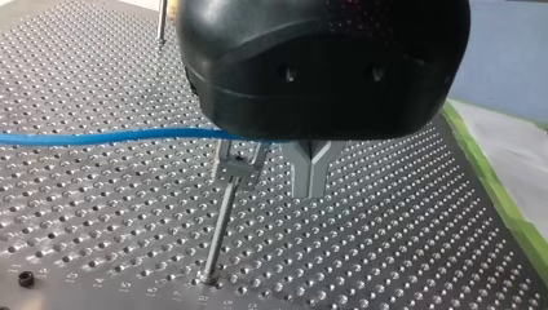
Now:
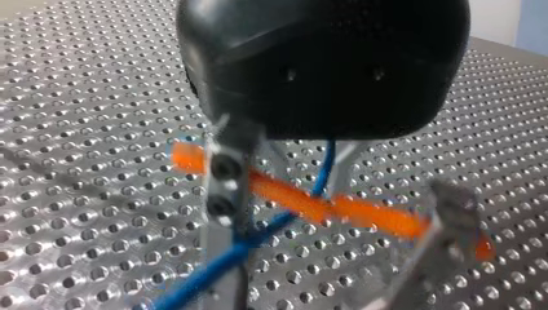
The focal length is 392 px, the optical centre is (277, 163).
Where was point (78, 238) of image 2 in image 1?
[91, 187]
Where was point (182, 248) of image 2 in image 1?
[157, 189]
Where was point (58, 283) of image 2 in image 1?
[90, 209]
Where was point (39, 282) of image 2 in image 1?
[79, 209]
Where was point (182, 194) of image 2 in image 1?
[147, 162]
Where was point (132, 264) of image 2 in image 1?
[130, 198]
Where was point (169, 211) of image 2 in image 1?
[143, 171]
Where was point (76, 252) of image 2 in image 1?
[94, 194]
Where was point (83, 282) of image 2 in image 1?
[105, 207]
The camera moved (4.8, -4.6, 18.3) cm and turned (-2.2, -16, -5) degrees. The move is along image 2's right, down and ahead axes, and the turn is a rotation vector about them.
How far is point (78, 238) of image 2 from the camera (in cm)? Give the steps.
Same point in image 1: (91, 187)
Lens distortion: small
Without the rotation = (91, 187) rotated by (2.2, 16, 5) degrees = (212, 160)
Disparity in x = 212 - 78 = 134 px
Pixels from centre = 212 - 277 = -65 px
Depth = (focal length * move right - pixels from centre * move ahead) / disparity = (392 * 4.8 - (-65) * 18.3) / 134 = (1881.6 - (-1189.5)) / 134 = 3071.1 / 134 = 22.9 cm
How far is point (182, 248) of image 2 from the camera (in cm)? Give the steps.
Same point in image 1: (157, 189)
Lens distortion: small
Without the rotation = (157, 189) rotated by (2.2, 16, 5) degrees = (269, 168)
Disparity in x = 269 - 182 = 87 px
Pixels from centre = 269 - 277 = -8 px
Depth = (focal length * move right - pixels from centre * move ahead) / disparity = (392 * 4.8 - (-8) * 18.3) / 87 = (1881.6 - (-146.4)) / 87 = 2028 / 87 = 23.3 cm
